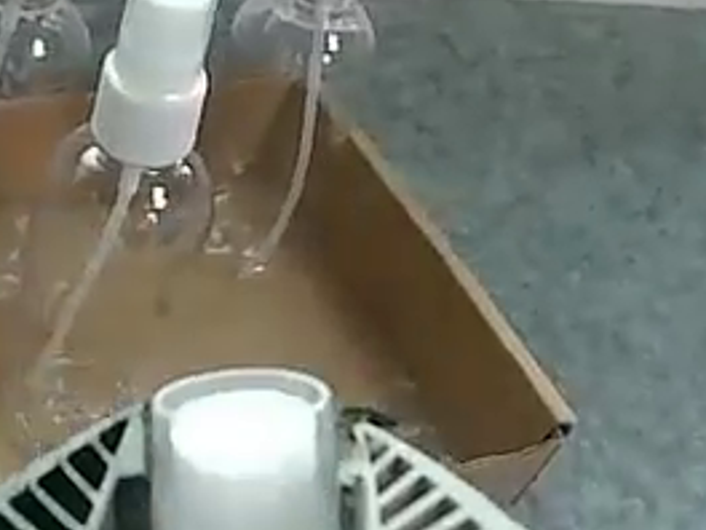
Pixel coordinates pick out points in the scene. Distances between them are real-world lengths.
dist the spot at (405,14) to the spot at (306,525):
0.40 meters
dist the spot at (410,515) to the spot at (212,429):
0.02 meters
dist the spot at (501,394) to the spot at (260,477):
0.22 meters
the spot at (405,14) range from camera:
0.50 meters
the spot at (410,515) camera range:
0.11 meters
